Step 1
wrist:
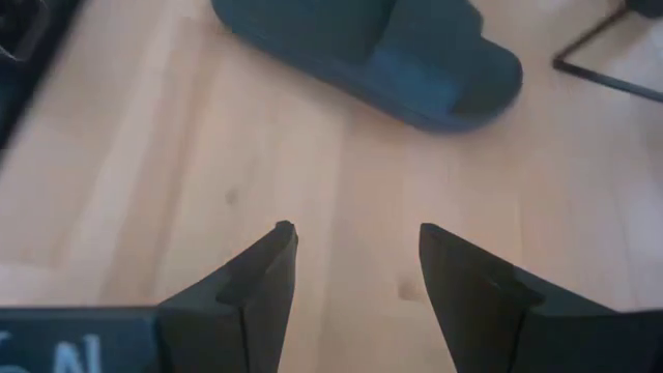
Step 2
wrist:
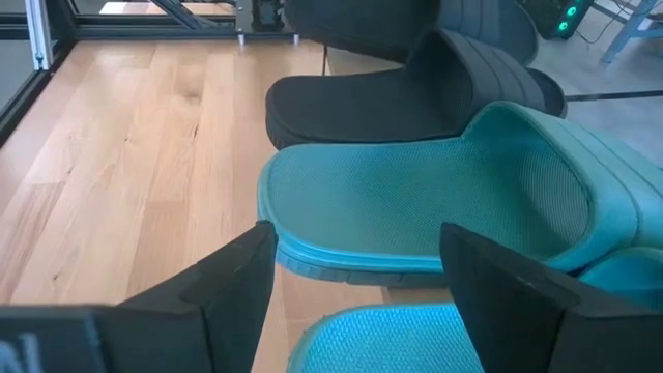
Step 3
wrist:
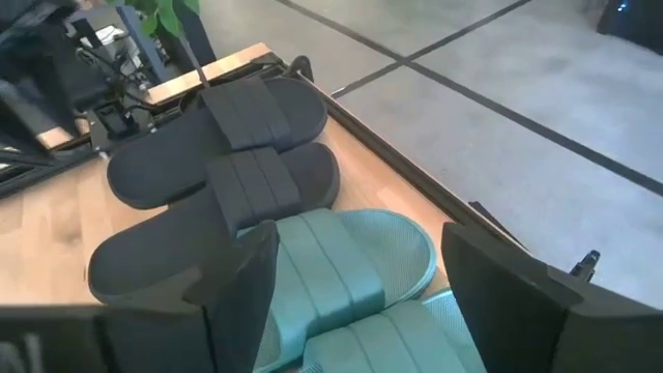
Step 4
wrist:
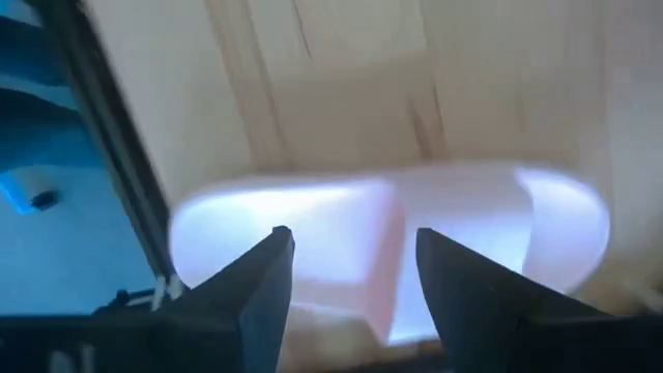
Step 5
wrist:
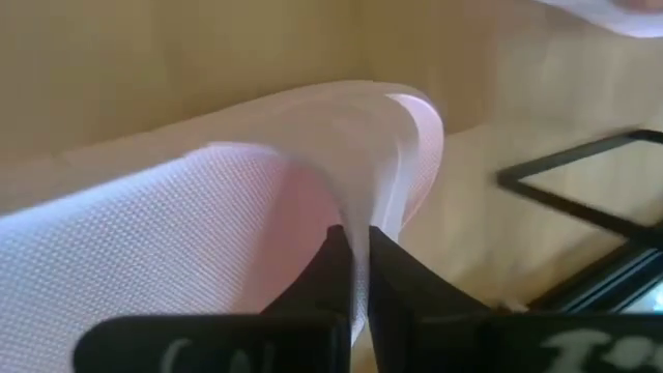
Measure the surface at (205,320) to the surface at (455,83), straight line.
21.3 cm
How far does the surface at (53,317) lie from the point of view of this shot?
13.6 cm
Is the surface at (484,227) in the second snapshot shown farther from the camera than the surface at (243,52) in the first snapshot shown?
no
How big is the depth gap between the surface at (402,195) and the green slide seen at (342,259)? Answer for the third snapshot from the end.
28.8 cm
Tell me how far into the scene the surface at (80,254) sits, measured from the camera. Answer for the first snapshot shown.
18.1 cm
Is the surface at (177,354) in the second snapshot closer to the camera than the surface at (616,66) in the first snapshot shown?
yes
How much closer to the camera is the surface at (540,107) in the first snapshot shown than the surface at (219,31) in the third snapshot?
294.7 cm
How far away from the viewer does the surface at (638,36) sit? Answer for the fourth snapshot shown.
18.8 cm
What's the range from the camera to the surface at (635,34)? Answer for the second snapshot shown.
272.5 cm
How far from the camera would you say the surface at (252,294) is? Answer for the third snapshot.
8.3 cm
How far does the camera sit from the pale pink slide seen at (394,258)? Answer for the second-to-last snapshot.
17.8 cm
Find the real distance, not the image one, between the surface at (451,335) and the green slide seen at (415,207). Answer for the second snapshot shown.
6.5 cm
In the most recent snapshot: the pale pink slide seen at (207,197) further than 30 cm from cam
no
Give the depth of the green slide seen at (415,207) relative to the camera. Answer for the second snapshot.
17.8 cm
